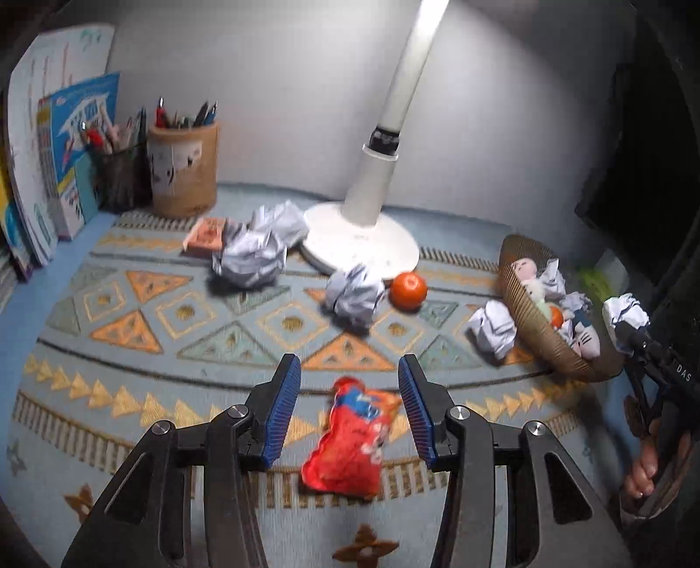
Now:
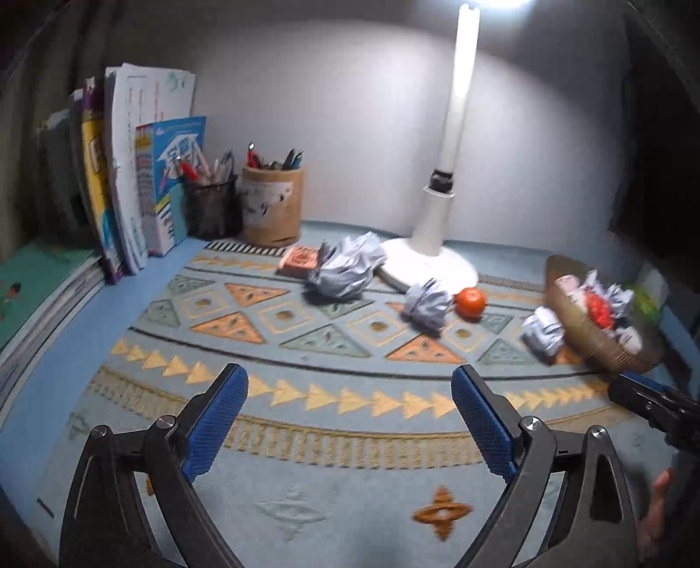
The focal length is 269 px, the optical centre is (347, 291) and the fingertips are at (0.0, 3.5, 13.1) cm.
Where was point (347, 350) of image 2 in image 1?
[253, 358]
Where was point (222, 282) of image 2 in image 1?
[124, 271]
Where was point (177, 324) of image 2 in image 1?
[78, 331]
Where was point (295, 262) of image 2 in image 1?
[200, 241]
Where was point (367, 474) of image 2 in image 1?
[279, 514]
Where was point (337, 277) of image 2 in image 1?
[243, 264]
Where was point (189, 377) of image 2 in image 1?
[90, 400]
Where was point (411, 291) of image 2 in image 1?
[333, 280]
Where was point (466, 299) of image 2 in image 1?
[403, 286]
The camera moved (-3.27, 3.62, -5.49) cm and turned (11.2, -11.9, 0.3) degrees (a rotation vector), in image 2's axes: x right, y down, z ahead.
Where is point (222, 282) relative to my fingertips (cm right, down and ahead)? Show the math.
In image 1: (124, 271)
Lens distortion: too large to triangulate
Depth ~ 31.4 cm
Right of the camera ~ -15.7 cm
Down from the camera ~ -1.1 cm
Offset = (right, down, depth) - fingertips = (-15.7, -1.1, 31.4) - (0.0, 3.5, 13.1) = (-15.7, -4.6, 18.3) cm
Between the fingers? no
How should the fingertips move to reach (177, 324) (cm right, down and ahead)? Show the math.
In image 1: (78, 331)
Lens distortion: too large to triangulate
Depth ~ 24.4 cm
Right of the camera ~ -18.1 cm
Down from the camera ~ 3.5 cm
Offset = (right, down, depth) - fingertips = (-18.1, 3.5, 24.4) - (0.0, 3.5, 13.1) = (-18.1, 0.0, 11.3) cm
Between the fingers? no
